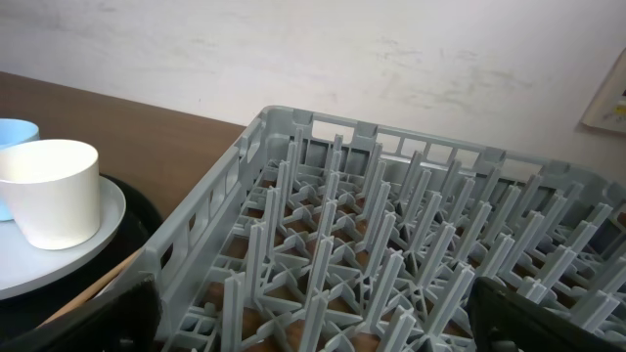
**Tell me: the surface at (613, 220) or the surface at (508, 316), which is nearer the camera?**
It's the surface at (508, 316).

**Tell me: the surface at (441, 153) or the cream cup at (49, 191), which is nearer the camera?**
It's the cream cup at (49, 191).

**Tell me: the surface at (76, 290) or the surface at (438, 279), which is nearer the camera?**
It's the surface at (76, 290).

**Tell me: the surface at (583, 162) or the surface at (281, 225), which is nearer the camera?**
It's the surface at (281, 225).

